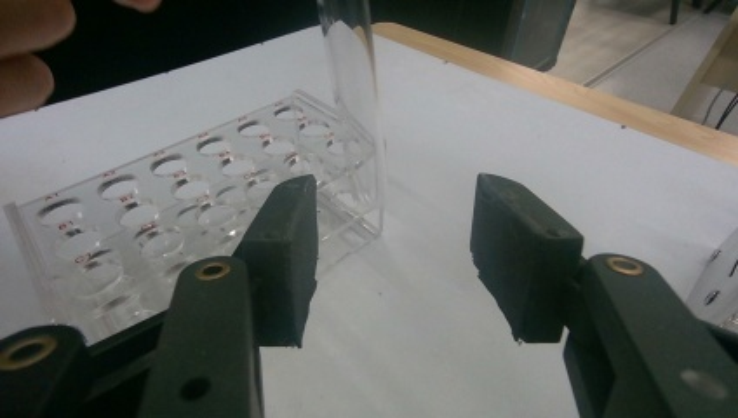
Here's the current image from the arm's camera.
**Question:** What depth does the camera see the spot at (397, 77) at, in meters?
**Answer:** 0.41 meters

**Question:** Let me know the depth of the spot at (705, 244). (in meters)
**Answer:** 0.24 meters

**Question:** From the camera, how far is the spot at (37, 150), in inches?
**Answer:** 12 inches

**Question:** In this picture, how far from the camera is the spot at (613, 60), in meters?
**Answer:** 2.15 meters

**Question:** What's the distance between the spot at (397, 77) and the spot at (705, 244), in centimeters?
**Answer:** 30 centimeters

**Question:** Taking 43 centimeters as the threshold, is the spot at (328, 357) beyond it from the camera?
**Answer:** No

